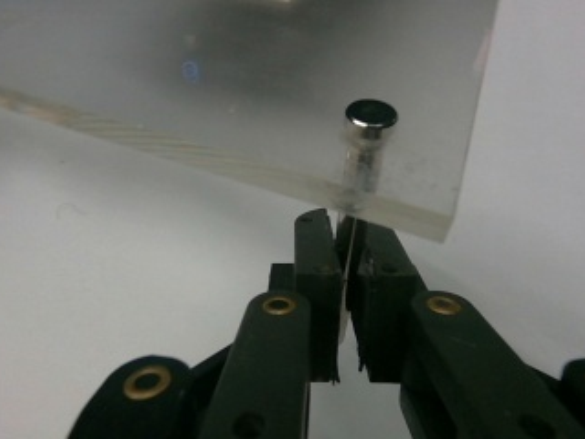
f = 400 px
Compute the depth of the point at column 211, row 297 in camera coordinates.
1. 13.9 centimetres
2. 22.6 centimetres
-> 1
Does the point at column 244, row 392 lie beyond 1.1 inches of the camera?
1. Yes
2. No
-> 1
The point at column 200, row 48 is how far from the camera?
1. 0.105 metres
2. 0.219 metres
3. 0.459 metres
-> 2
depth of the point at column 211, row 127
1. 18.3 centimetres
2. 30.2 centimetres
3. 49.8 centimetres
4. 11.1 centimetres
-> 1
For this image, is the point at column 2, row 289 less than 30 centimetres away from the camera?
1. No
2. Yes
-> 2
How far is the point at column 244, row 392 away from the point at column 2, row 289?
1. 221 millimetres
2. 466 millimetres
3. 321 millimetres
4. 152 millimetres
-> 4
